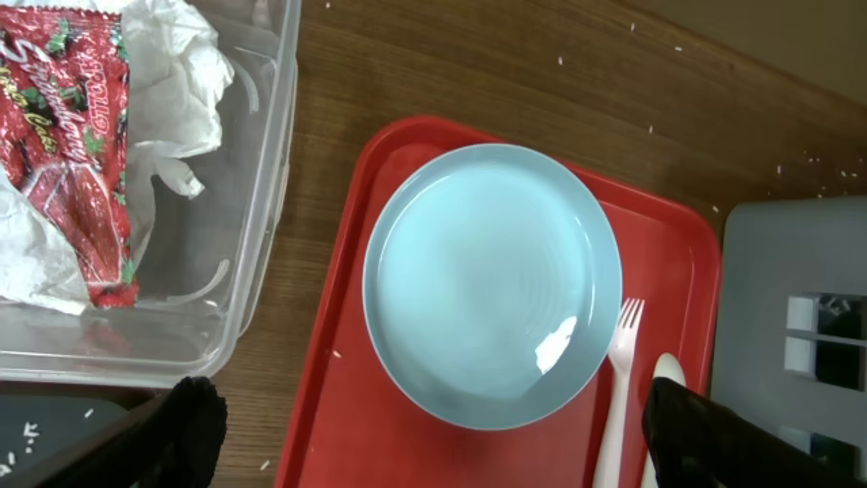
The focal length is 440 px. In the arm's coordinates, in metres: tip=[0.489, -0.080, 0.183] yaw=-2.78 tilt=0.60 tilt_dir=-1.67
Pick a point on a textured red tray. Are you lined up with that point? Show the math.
Textured red tray: at (366, 441)
Where the gripper would land if it went straight down: (344, 319)
Error right in the picture ≈ 0.015 m
Error up in the picture ≈ -0.077 m
Picture right, in the arm's axes = (cos(yaw), sin(yaw)) = (cos(-2.78), sin(-2.78)) = (-0.935, -0.354)
Picture up, in the arm's axes = (-sin(yaw), cos(yaw)) = (0.354, -0.935)
Move = error right * picture right + error up * picture up = 0.015 * (-0.935, -0.354) + (-0.077) * (0.354, -0.935) = (-0.041, 0.067) m
New position = tip + move = (0.489, -0.080) + (-0.041, 0.067) = (0.448, -0.013) m
Distance to move = sqrt((-0.041)^2 + 0.067^2) = 0.079 m
Lined up (within 0.02 m)? 0.079 >= 0.02, so no
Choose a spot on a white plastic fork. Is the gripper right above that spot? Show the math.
White plastic fork: at (621, 351)
Where the gripper would land if it went straight down: (344, 319)
Error right in the picture ≈ 0.202 m
Error up in the picture ≈ -0.027 m
Picture right, in the arm's axes = (cos(yaw), sin(yaw)) = (cos(-2.78), sin(-2.78)) = (-0.935, -0.354)
Picture up, in the arm's axes = (-sin(yaw), cos(yaw)) = (0.354, -0.935)
Move = error right * picture right + error up * picture up = 0.202 * (-0.935, -0.354) + (-0.027) * (0.354, -0.935) = (-0.198, -0.046) m
New position = tip + move = (0.489, -0.080) + (-0.198, -0.046) = (0.291, -0.126) m
Distance to move = sqrt((-0.198)^2 + (-0.046)^2) = 0.203 m
Lined up (within 0.02 m)? 0.203 >= 0.02, so no
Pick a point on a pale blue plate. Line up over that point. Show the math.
Pale blue plate: at (495, 278)
Where the gripper would land if it went straight down: (344, 319)
Error right in the picture ≈ 0.101 m
Error up in the picture ≈ 0.026 m
Picture right, in the arm's axes = (cos(yaw), sin(yaw)) = (cos(-2.78), sin(-2.78)) = (-0.935, -0.354)
Picture up, in the arm's axes = (-sin(yaw), cos(yaw)) = (0.354, -0.935)
Move = error right * picture right + error up * picture up = 0.101 * (-0.935, -0.354) + 0.026 * (0.354, -0.935) = (-0.085, -0.060) m
New position = tip + move = (0.489, -0.080) + (-0.085, -0.060) = (0.404, -0.140) m
Distance to move = sqrt((-0.085)^2 + (-0.060)^2) = 0.104 m
Lined up already (within 0.02 m)? 0.104 >= 0.02, so no
